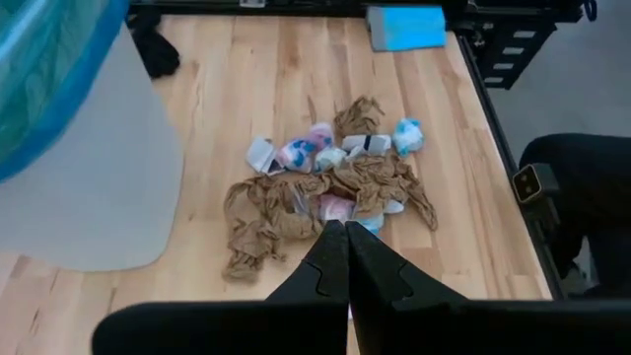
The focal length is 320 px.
<question>What is the distance between the camera and pixel (39, 95), in centimetres?</question>
<answer>18.4 centimeters, roughly.</answer>
<question>Is the camera more than 20 centimeters away from pixel (442, 258)? Return a boolean.</question>
<answer>True</answer>
<question>Tell me the distance from the camera to pixel (113, 281). Report lengths in centimetres.</question>
<answer>Close to 38.6 centimeters.</answer>
<question>Which is further off, pixel (92, 131) or pixel (530, 90)?</question>
<answer>Farther: pixel (530, 90)</answer>
<question>How far into the scene is pixel (119, 19), counting from the camera, in centimetres?</question>
<answer>Pixel (119, 19) sits about 23.8 centimeters away.</answer>
<question>need distance pixel (92, 131) to pixel (113, 281)
Report lengths in centimetres.</question>
<answer>My estimate is 21.9 centimeters.</answer>
<question>Compute the depth of pixel (385, 48) in camera coordinates. Report lengths in centimetres.</question>
<answer>Pixel (385, 48) sits about 61.6 centimeters away.</answer>
<question>Give an estimate of the distance between pixel (119, 19) and pixel (385, 48). Report lengths in centimetres.</question>
<answer>Straight line: 49.0 centimeters.</answer>
